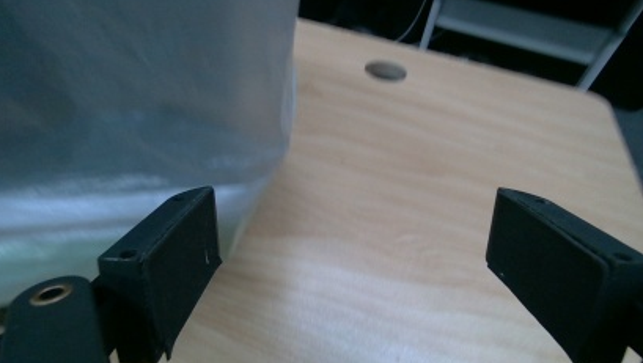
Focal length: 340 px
Query: What's the camera depth reading for the small round grommet located at <387, 69> in centimeters? Digits only.
Result: 40.0
Query: am i right that the spot at pixel <217, 315> is further from camera than the spot at pixel <624, 98>
Answer yes or no.
Result: No
Query: What's the range from the camera to the spot at pixel <374, 252> in centimeters? Digits only.
Result: 21.6
Query: Say the depth of the spot at pixel <560, 21>. [centimeters] Digits only.
Result: 141.9
Query: Depth estimate for the spot at pixel <459, 134>, please. [centimeters] Digits only.
Result: 31.8
Query: what is distance of the spot at pixel <351, 304> to the camera
[centimeters] Digits only.
Result: 19.0
